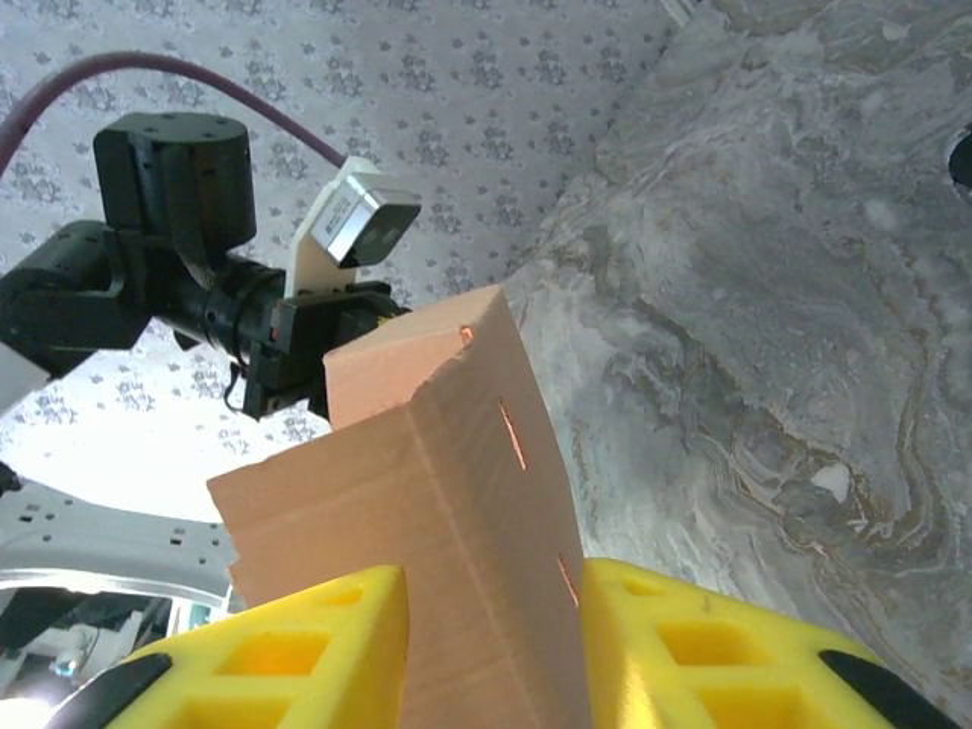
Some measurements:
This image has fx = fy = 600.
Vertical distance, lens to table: 12 inches
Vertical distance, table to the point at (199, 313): 12 inches
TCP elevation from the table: 10 inches
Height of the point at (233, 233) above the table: 12 inches
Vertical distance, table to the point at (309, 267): 10 inches
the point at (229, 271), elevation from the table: 12 inches
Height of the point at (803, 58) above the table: 0 inches
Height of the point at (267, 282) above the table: 11 inches
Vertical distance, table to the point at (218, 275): 12 inches
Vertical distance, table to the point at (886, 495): 0 inches
